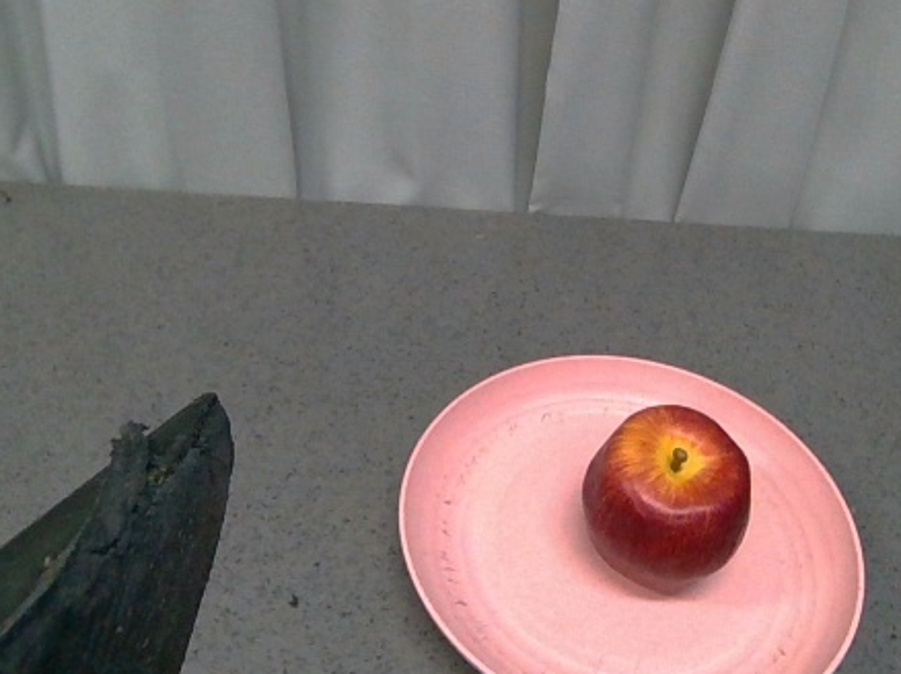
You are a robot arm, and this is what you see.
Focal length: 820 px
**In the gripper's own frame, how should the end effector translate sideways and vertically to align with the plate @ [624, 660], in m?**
right by 0.051 meters and down by 0.269 meters

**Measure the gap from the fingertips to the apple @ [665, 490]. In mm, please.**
about 283 millimeters

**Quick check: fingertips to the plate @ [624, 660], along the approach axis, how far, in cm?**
about 15.2 centimeters

